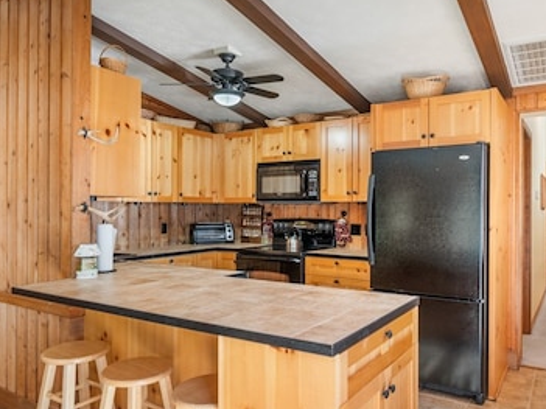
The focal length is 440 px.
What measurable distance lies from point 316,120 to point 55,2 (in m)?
2.47

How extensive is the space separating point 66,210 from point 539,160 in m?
5.22

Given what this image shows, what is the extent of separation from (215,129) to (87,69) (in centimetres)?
256

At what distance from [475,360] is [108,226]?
2.49 m

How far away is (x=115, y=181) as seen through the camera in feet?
9.09

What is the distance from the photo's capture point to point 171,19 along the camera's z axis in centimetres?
308

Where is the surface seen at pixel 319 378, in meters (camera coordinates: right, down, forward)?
(0.15, 0.54, 1.33)

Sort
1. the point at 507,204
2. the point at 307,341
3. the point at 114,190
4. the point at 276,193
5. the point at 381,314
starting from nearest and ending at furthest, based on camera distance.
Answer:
the point at 307,341, the point at 381,314, the point at 114,190, the point at 507,204, the point at 276,193

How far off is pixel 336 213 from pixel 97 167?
2.58 metres

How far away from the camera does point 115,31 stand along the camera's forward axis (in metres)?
3.36

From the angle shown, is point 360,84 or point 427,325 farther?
point 360,84

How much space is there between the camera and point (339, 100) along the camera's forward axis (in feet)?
13.6

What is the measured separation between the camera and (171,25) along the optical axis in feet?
10.4

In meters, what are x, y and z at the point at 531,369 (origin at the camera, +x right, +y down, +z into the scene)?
(2.11, 1.35, 3.39)

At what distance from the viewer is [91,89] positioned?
8.61 ft

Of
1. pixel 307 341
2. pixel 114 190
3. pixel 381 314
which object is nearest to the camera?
pixel 307 341

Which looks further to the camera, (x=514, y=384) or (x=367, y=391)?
(x=514, y=384)

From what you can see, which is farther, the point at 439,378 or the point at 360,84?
the point at 360,84

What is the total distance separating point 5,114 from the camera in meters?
2.94

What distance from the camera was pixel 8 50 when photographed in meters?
2.94

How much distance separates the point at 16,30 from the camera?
288cm

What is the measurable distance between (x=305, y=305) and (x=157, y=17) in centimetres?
235

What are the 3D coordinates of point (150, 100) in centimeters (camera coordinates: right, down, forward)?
(-125, -108, 470)
